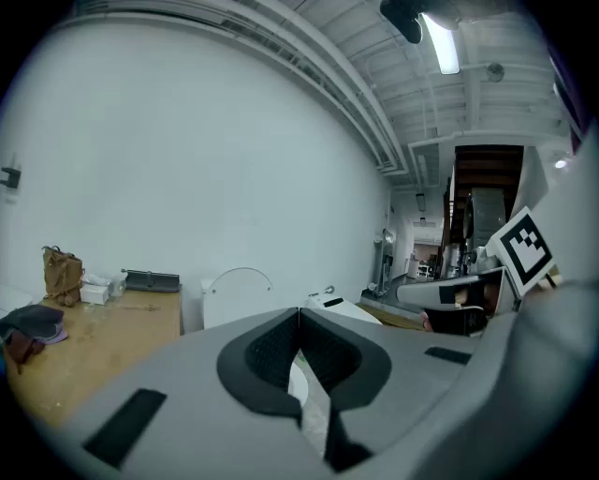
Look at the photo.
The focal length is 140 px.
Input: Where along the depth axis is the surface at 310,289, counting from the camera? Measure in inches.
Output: 50.0 in
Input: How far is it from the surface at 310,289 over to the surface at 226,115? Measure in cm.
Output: 149.8 cm
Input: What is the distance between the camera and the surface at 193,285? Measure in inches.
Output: 26.3 in
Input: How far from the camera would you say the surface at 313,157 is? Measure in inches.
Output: 46.4 in
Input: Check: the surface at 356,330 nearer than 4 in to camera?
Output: yes
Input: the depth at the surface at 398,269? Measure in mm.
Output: 3725 mm
